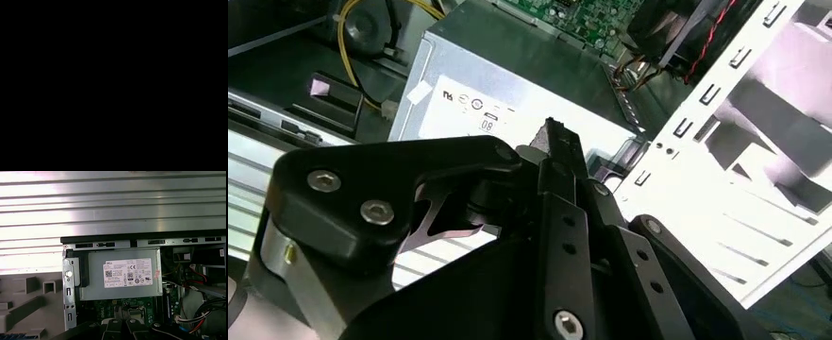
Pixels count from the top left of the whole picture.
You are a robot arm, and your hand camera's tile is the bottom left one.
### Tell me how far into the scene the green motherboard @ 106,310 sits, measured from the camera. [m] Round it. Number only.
0.36

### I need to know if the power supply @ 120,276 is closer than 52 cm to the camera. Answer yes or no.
yes

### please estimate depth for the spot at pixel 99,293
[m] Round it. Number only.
0.22

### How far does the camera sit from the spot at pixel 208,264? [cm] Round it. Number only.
27

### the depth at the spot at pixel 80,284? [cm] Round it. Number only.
21

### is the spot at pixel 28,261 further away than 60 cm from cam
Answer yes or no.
no

